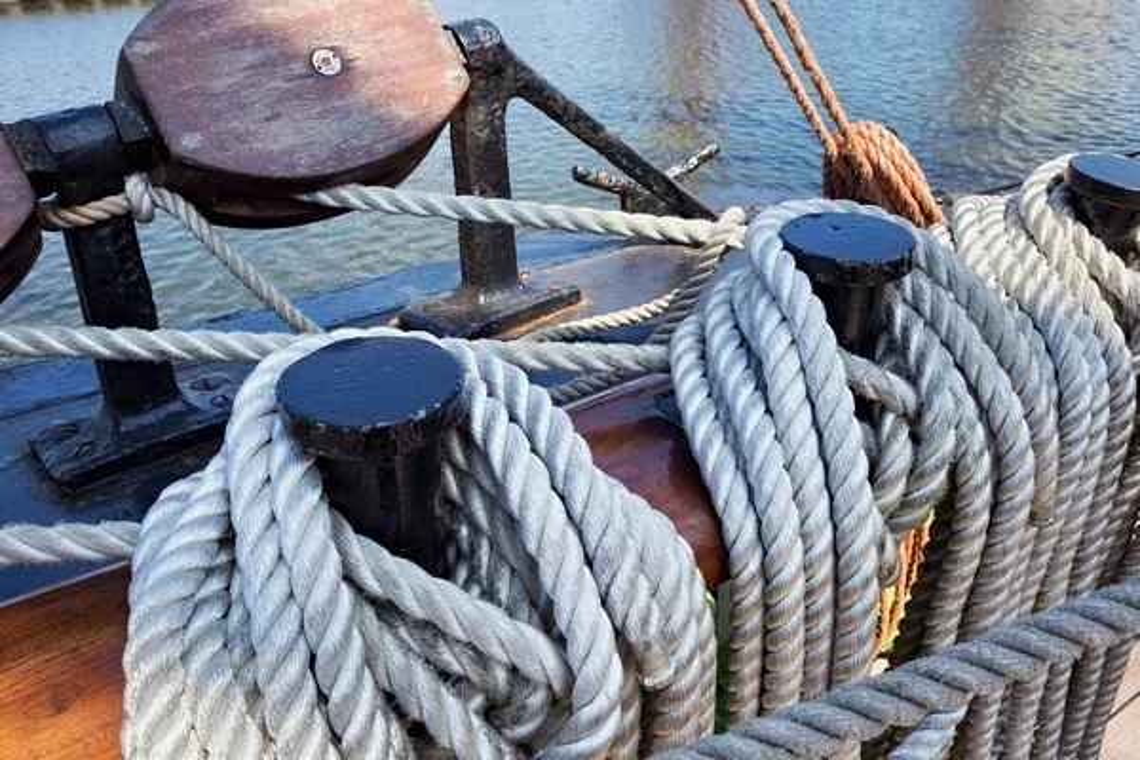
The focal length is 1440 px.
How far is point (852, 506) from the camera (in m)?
0.758
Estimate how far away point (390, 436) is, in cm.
65.4
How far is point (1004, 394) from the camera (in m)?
0.802
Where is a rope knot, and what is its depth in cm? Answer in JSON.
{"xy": [878, 173], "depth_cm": 155.0}
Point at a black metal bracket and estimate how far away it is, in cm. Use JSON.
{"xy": [113, 301], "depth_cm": 105.7}
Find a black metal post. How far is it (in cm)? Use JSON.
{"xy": [491, 179], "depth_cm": 129.5}
